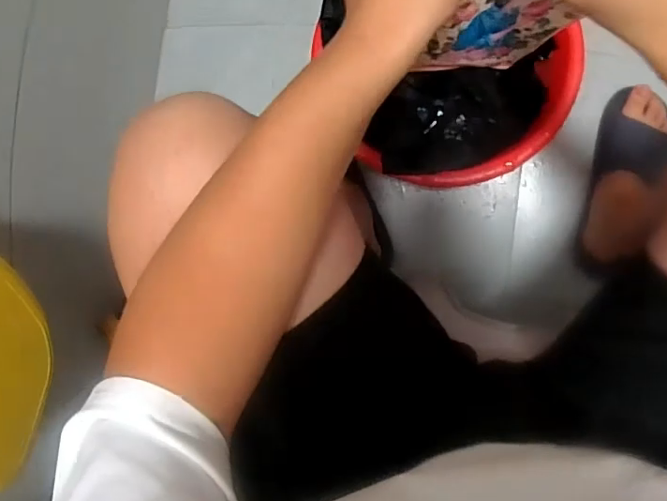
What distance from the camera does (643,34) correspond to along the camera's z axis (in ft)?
0.77

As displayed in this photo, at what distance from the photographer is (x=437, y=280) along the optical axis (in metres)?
0.83

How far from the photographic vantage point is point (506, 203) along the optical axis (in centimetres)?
85.7

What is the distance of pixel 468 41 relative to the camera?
44.1 cm

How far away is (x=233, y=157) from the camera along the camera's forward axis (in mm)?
312

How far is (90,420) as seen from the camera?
0.984ft

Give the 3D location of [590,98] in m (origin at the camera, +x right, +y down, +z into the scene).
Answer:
(0.401, -0.256, 0.849)

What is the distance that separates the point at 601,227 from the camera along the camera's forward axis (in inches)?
27.62

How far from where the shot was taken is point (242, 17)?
82.0 centimetres

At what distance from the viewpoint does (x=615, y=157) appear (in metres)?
0.71
